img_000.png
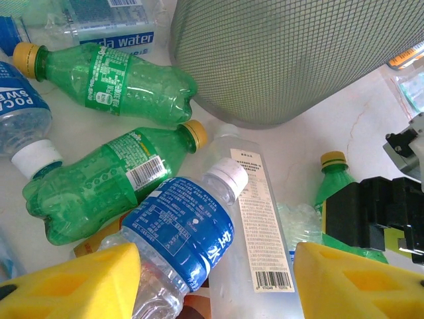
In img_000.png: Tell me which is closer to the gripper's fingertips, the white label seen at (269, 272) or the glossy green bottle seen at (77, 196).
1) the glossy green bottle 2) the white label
2) the white label
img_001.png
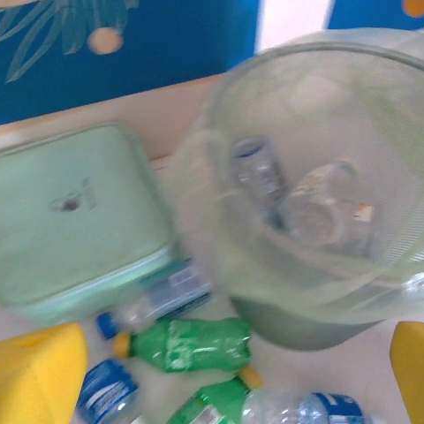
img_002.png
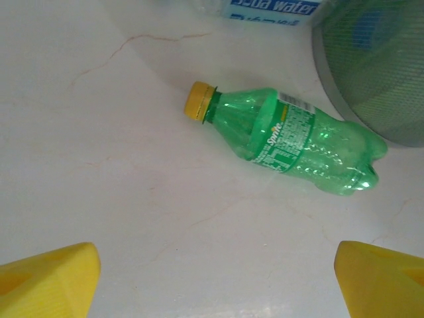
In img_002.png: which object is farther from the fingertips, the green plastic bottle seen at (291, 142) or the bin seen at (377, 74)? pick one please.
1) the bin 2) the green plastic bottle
1) the bin
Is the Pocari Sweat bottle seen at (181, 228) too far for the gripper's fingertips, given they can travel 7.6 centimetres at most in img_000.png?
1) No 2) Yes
1) No
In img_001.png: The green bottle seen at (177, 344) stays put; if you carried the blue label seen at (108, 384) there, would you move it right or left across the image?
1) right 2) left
1) right
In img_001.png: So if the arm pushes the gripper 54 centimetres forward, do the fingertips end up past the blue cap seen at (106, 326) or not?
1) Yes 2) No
1) Yes
